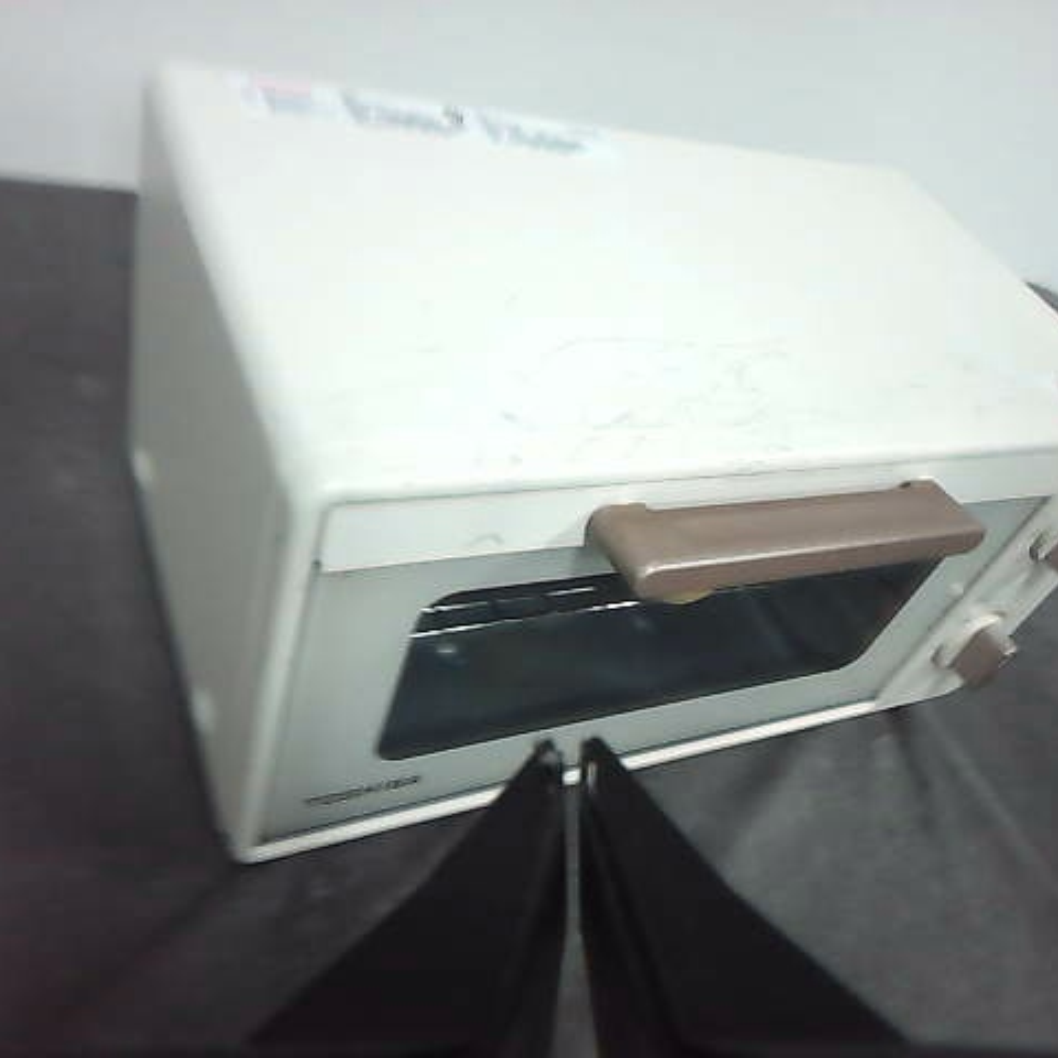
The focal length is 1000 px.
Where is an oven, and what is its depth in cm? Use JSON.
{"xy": [602, 375], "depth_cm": 29.8}
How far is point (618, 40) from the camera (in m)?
0.691
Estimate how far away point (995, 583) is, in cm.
44.2
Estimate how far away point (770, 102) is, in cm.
77.1
